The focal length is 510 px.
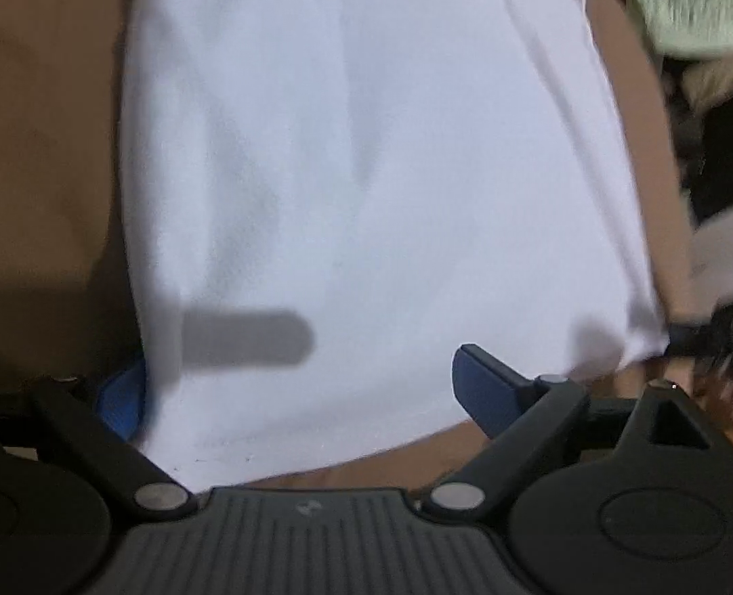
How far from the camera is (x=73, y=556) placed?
0.046 metres

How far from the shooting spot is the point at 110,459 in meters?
0.069

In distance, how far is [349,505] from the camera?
0.064 m

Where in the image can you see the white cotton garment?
(353,99)

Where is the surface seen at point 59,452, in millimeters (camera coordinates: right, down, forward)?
(-51, 28, 73)

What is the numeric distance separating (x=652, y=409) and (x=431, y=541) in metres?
0.054

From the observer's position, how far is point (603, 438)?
9.2cm

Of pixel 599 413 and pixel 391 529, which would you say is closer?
pixel 391 529

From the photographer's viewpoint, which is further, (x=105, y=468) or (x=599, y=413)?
(x=599, y=413)

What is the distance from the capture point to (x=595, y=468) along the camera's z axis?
6.9 cm

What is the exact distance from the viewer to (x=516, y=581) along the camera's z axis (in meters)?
0.051

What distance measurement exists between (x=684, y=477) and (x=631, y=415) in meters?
0.024

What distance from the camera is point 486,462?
0.076 meters

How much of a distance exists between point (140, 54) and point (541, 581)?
16.4 centimetres

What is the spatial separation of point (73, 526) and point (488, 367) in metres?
0.102

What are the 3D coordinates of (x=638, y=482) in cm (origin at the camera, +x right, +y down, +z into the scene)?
(4.0, 2.8, 6.4)

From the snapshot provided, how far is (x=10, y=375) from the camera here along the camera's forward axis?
112mm
